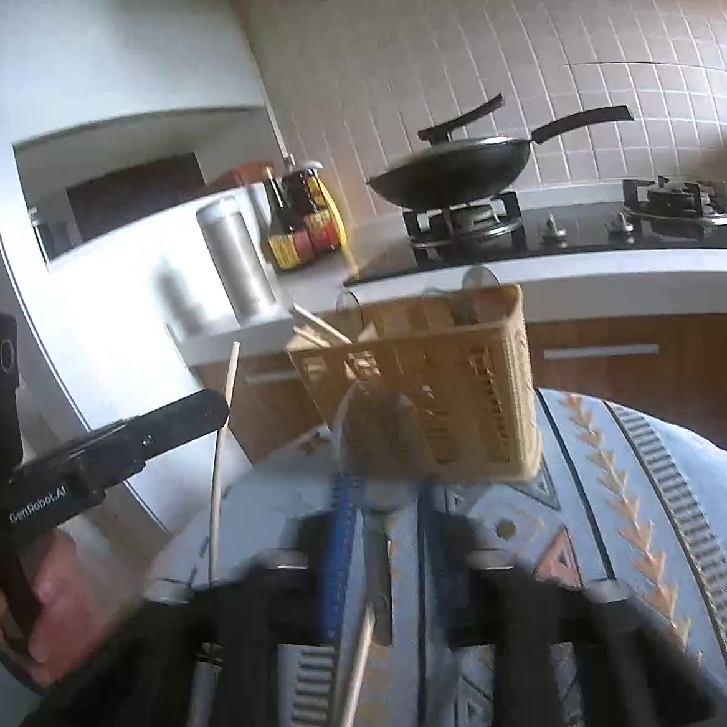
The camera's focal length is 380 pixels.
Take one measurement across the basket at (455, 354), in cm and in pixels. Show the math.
Actual size: about 15.5 cm
Edge pixels: (401, 298), (424, 476)
Apparent size = sqrt((424 - 401)^2 + (476 - 298)^2) = 179 px
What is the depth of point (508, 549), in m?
0.253
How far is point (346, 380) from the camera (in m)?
0.300
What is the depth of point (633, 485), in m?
0.250
